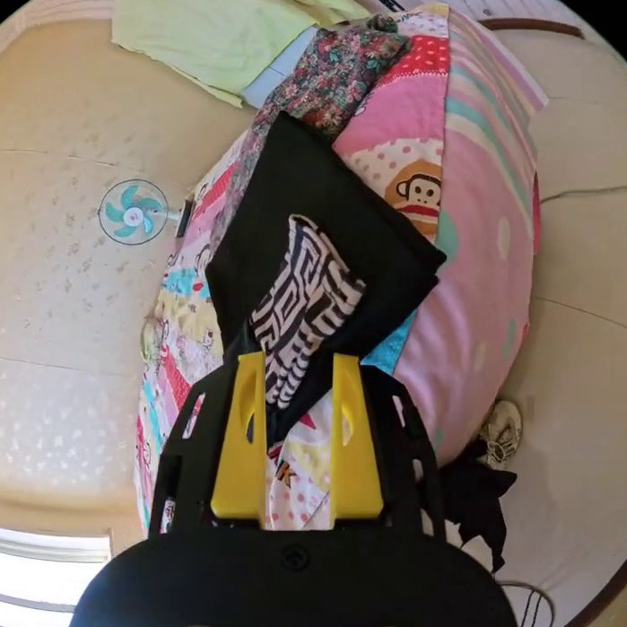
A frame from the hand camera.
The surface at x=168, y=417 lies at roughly 0.90 metres from the camera.
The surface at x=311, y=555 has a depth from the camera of 0.04 metres.
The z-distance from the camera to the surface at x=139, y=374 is 1.72 metres.
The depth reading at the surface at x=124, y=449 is 1.64 metres.
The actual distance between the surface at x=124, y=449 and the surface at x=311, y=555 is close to 2.62 metres.
